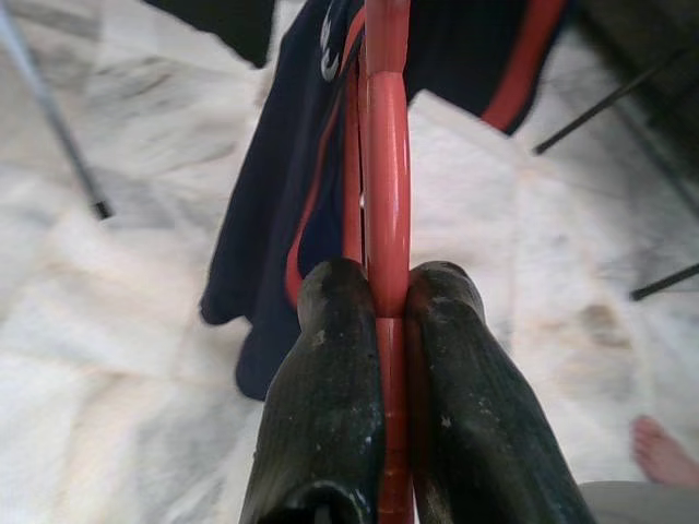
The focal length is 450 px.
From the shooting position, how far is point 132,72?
0.937 metres

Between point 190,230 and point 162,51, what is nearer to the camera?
point 190,230

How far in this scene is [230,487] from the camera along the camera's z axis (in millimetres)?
675

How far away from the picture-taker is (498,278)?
3.051 ft

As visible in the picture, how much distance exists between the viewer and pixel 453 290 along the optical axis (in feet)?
0.258

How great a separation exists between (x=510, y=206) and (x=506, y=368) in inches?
40.32

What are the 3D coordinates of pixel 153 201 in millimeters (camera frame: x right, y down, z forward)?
(-379, -120, 835)

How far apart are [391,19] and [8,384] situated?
2.655ft

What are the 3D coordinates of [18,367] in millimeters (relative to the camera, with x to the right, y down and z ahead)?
(-512, 157, 671)

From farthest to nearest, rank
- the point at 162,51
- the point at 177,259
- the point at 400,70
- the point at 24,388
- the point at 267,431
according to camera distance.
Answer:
the point at 162,51
the point at 177,259
the point at 24,388
the point at 400,70
the point at 267,431

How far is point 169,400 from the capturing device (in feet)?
2.294

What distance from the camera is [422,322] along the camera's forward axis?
0.238ft

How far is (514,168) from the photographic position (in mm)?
1069

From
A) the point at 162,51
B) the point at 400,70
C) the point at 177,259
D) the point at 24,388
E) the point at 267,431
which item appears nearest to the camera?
the point at 267,431

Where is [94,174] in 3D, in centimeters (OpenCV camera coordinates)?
(-49.2, -17.3, 83.4)

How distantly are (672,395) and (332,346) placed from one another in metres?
1.112

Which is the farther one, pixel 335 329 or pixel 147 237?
pixel 147 237

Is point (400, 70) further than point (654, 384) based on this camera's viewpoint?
No

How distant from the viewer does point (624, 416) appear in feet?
2.862

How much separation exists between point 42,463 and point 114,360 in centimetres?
16.3

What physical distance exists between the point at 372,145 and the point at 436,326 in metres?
0.040

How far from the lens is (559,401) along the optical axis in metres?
0.853

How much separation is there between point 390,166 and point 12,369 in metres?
0.804
